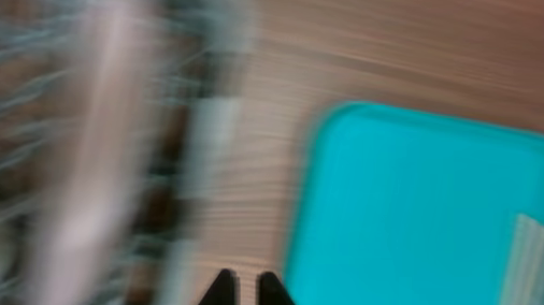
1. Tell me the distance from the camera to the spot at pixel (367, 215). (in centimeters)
37.1 cm
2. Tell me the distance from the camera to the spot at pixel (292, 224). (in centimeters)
35.2 cm
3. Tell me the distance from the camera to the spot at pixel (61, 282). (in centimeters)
29.6 cm
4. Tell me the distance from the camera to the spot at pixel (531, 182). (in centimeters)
41.6 cm
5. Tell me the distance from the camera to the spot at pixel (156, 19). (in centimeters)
29.8 cm
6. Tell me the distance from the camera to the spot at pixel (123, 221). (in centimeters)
30.5 cm
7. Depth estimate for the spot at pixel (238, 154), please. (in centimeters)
33.2 cm
